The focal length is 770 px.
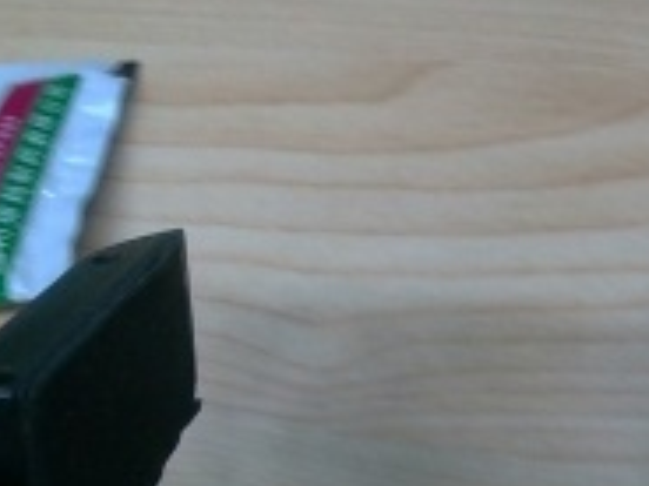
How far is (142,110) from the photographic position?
17.2 centimetres

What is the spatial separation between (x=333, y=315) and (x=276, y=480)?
0.098 ft

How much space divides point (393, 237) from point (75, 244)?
61mm

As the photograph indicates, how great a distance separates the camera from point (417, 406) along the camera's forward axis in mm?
122

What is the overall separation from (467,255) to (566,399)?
3.2cm

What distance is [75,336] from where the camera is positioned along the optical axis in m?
0.072

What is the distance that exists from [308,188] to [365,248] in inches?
0.73

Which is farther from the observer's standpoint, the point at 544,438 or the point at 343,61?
the point at 343,61

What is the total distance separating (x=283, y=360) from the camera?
0.430ft

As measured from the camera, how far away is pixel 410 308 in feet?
0.436

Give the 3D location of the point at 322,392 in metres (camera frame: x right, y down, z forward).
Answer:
(0.000, 0.024, 0.126)

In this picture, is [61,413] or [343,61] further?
[343,61]

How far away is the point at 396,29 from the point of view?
17.6cm

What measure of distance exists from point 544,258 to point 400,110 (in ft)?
0.153

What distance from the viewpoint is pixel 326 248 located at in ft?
0.469

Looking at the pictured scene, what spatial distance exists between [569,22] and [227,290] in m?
0.097

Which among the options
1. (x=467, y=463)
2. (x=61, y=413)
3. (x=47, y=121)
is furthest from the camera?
(x=47, y=121)

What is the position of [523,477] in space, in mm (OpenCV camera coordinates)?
(30, 35, 113)

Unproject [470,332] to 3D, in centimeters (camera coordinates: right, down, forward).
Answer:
(2.5, 1.5, 12.8)

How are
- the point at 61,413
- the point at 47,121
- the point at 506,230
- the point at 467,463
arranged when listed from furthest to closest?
the point at 47,121 > the point at 506,230 > the point at 467,463 > the point at 61,413

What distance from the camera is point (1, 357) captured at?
2.72 inches

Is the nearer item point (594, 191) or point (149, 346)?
point (149, 346)

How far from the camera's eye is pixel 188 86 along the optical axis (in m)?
0.174
